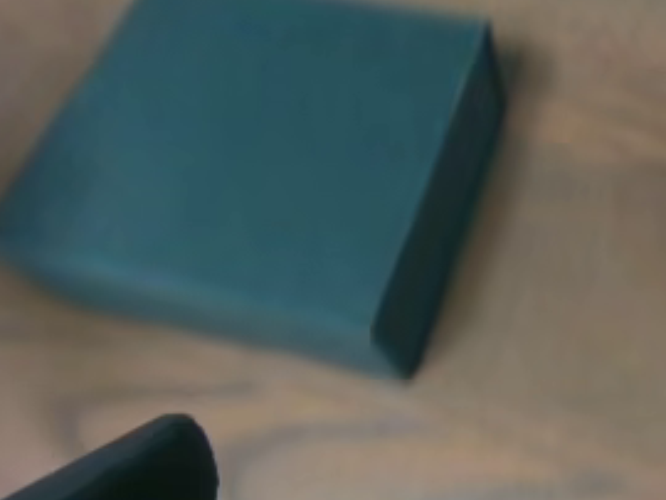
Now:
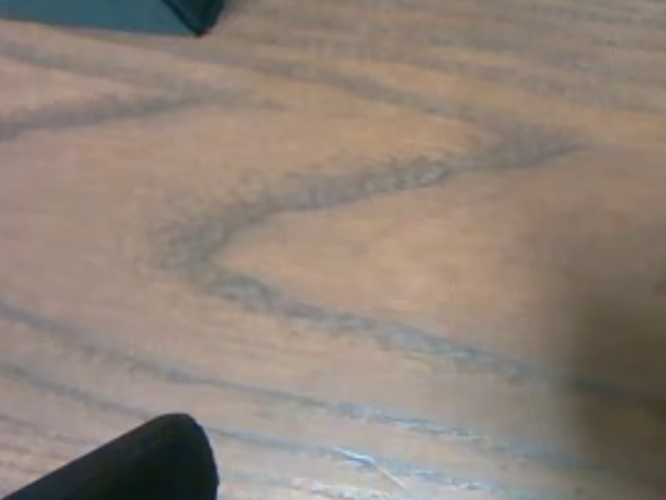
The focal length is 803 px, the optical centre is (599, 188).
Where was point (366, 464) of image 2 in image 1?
out of view
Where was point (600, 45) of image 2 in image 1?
[642, 418]
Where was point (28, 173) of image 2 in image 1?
[307, 464]
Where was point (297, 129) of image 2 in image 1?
[464, 453]
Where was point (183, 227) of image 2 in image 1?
out of view
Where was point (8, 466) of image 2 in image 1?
out of view
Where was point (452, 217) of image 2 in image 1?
out of view
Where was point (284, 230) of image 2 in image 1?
out of view
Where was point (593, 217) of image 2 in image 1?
out of view
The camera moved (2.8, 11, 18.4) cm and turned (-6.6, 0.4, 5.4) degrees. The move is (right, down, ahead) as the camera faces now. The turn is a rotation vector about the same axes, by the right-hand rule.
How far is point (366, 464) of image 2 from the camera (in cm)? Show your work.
In image 1: out of view, so can't triangulate
Depth: about 19.5 cm
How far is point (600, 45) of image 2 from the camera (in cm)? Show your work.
In image 1: (642, 418)
Lens distortion: small
With the camera's turn undone = (642, 418) rotated by (6.6, -0.4, -5.4) degrees = (652, 316)
Shift in y = 316 - 45 = 271 px
Pixels from centre = 316 - 188 = 128 px
Depth = (focal length * move down - pixels from centre * move ahead) / shift = (803 * 11 - 128 * 18.4) / 271 = (8833 - 2355.2) / 271 = 6477.8 / 271 = 23.9 cm
